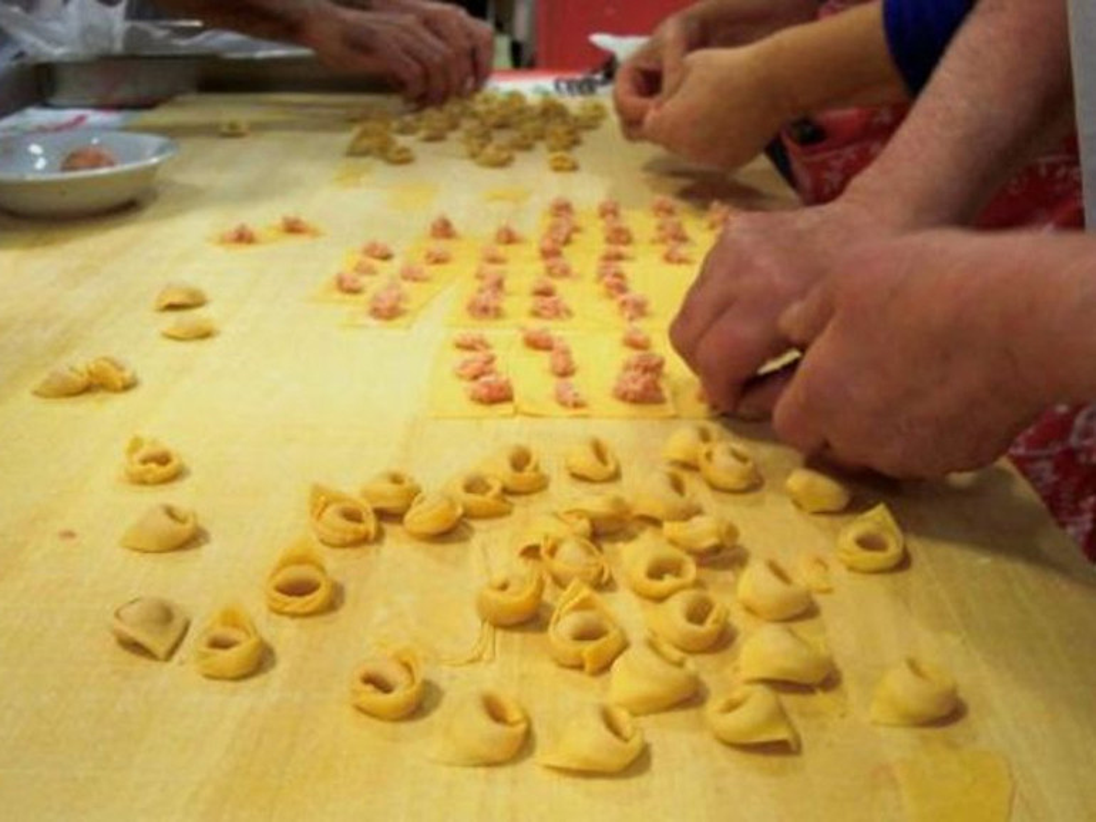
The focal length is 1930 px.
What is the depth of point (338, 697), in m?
0.59
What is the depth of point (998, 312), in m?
0.59
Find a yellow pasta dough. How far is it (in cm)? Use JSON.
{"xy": [597, 741], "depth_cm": 56.3}
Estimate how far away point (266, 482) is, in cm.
71.9
